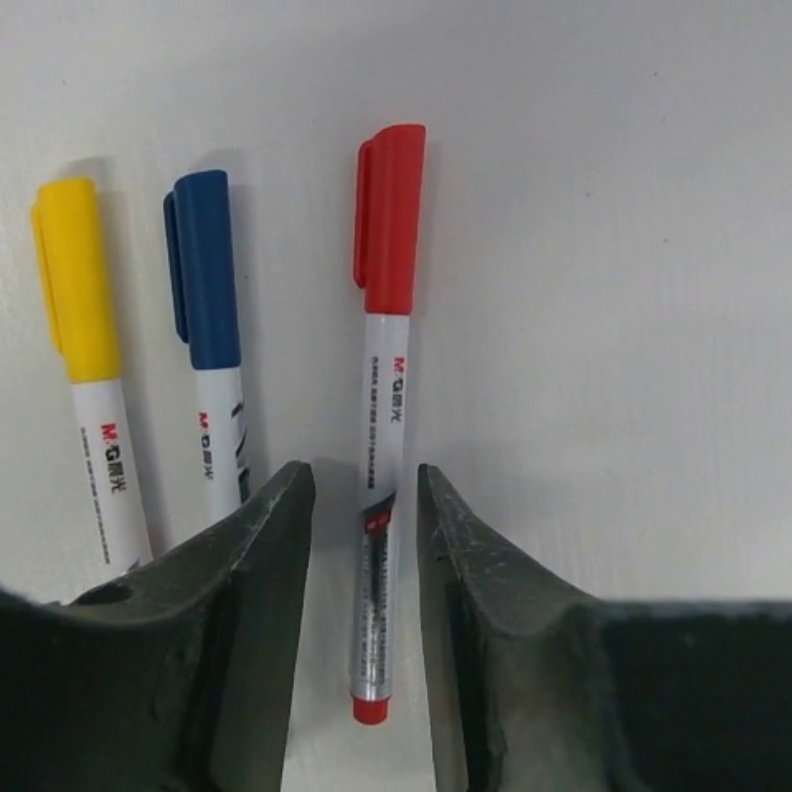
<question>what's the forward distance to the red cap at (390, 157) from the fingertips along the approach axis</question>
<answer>49 mm</answer>
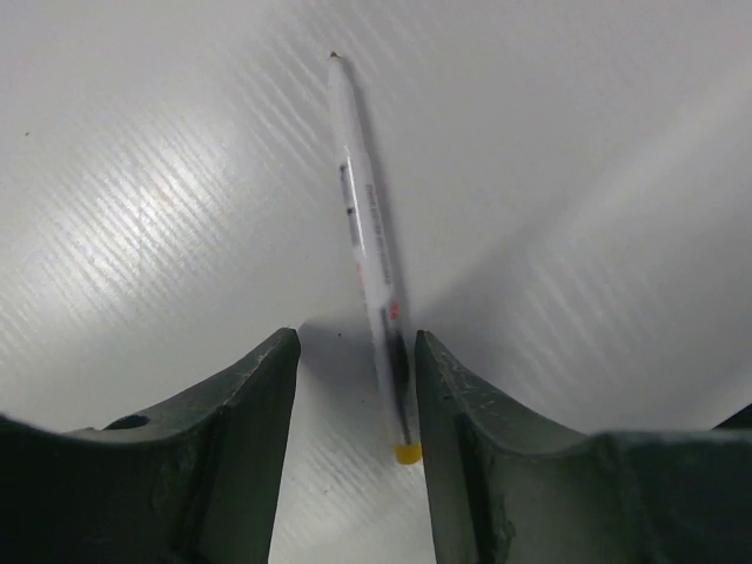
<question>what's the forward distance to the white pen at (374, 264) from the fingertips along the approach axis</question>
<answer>17 mm</answer>
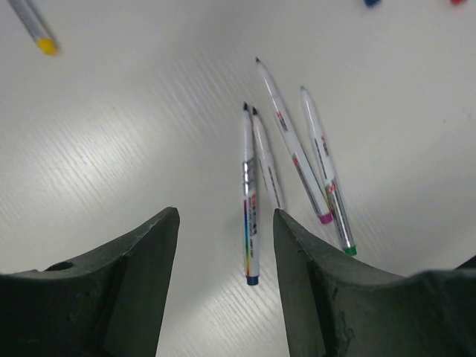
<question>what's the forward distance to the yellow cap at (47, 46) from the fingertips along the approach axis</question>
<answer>128 mm</answer>
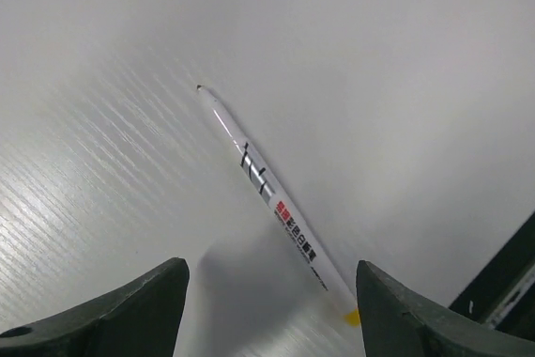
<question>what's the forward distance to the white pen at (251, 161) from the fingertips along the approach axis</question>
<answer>48 mm</answer>
